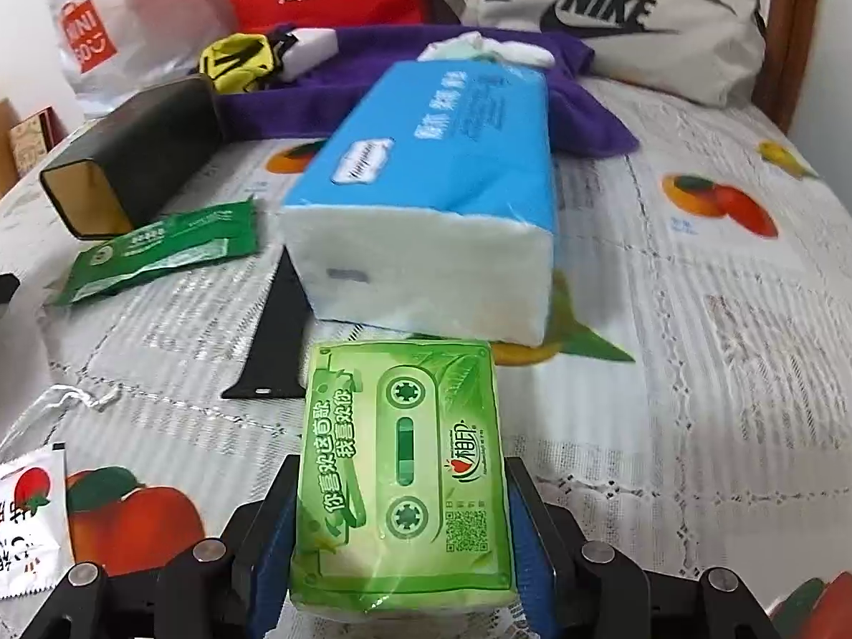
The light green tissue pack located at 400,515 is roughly 49 mm across.
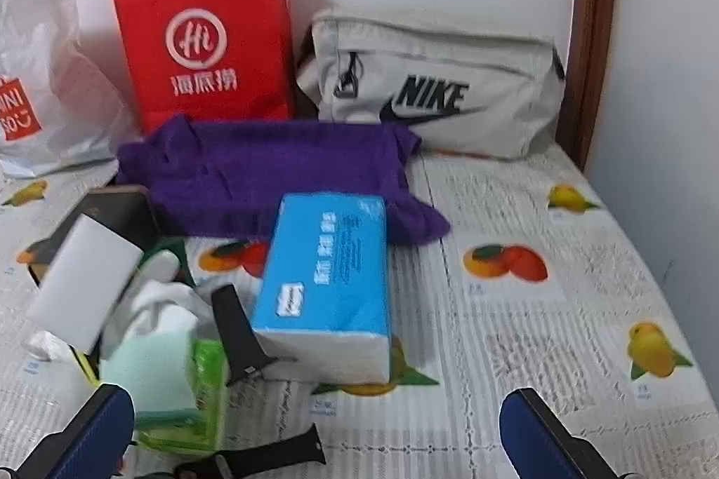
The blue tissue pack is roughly 84 mm across.
